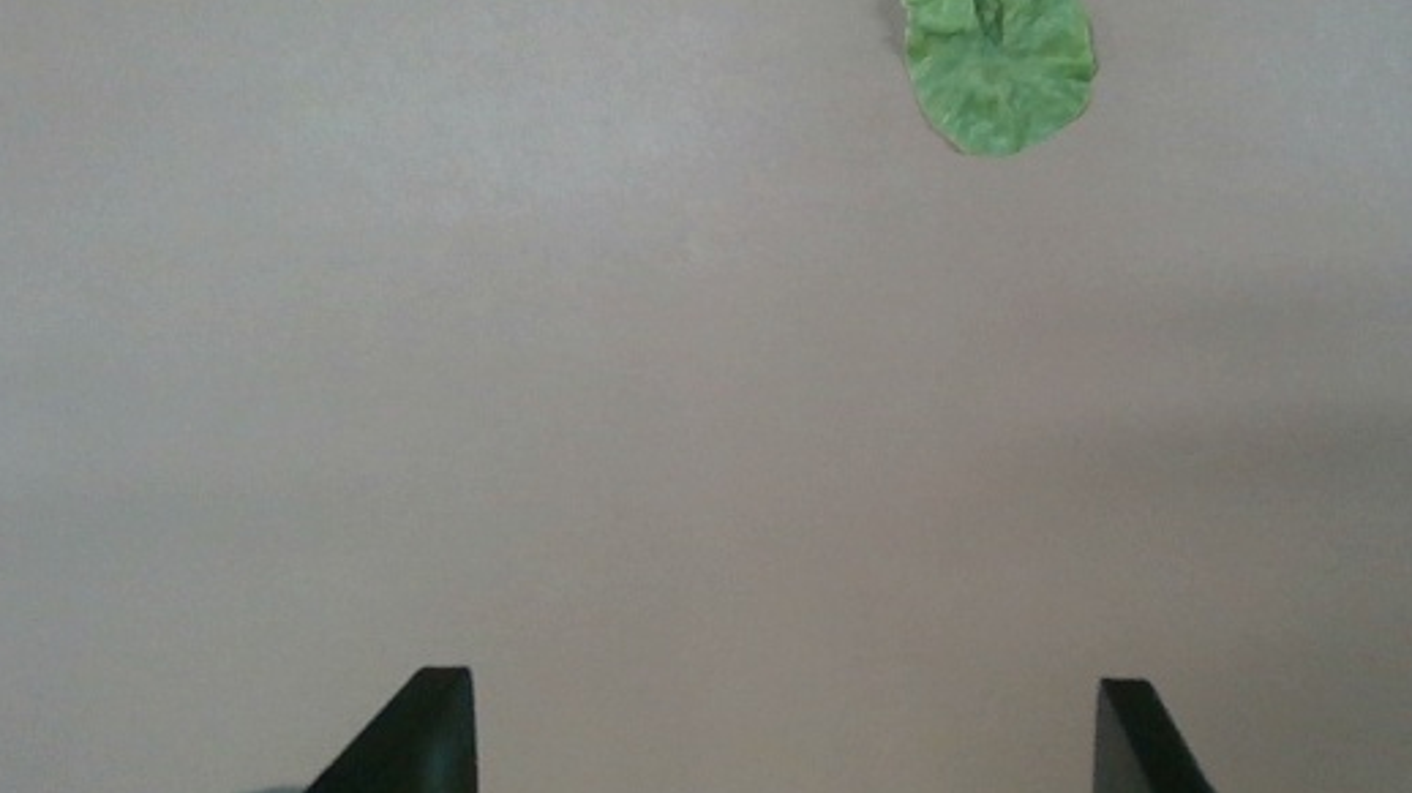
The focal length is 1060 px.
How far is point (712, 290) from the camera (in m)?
0.635
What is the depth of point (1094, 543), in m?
0.646
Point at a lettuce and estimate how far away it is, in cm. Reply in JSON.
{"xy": [999, 64], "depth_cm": 60.6}
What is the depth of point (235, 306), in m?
0.648
